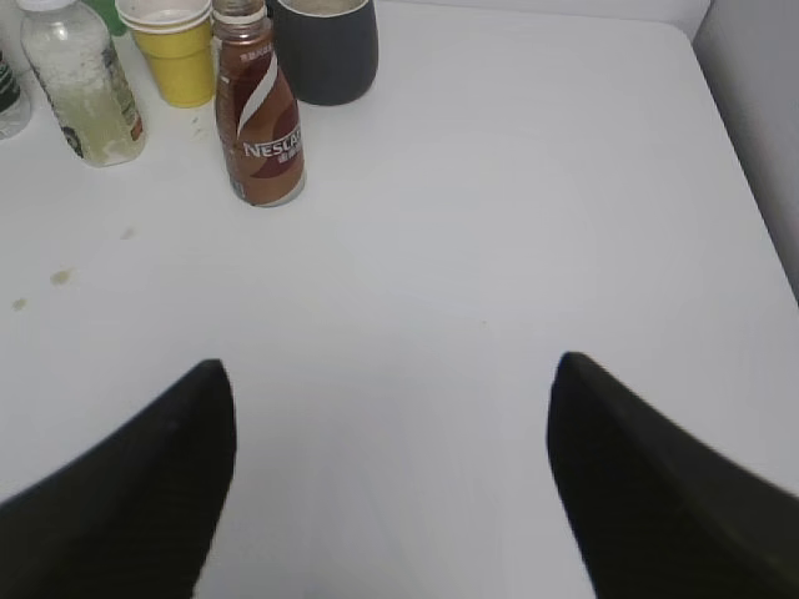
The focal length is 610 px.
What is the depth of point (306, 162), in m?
0.484
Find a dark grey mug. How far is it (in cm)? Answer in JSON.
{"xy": [325, 44], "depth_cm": 47.6}
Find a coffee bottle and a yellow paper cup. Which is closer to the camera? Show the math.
Coffee bottle: at (259, 117), depth ≈ 39.2 cm
Yellow paper cup: at (176, 51), depth ≈ 47.0 cm
Depths: 39.2 < 47.0
Closer to the camera: coffee bottle
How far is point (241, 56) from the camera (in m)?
0.360
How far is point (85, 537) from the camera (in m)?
0.066
